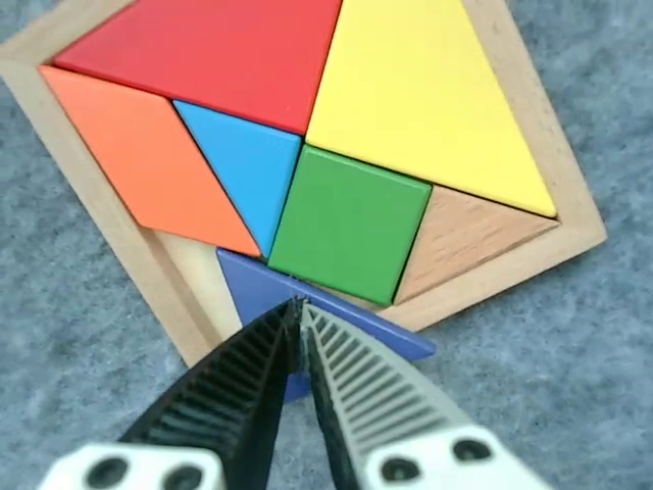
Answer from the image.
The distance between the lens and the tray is 5 inches.
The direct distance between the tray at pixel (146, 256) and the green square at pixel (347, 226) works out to 2 inches.
